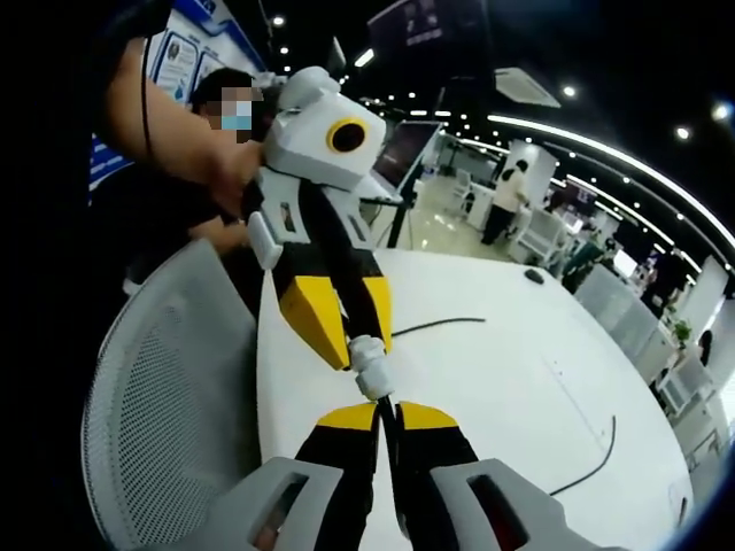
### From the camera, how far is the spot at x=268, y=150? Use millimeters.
134 mm

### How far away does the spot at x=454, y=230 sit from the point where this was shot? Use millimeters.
3794 mm

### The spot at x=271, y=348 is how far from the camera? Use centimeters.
33.0 cm

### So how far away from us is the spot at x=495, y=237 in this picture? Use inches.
138.3 in

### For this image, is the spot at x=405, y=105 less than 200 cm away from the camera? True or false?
false

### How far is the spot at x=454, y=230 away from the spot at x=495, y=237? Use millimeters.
696 mm

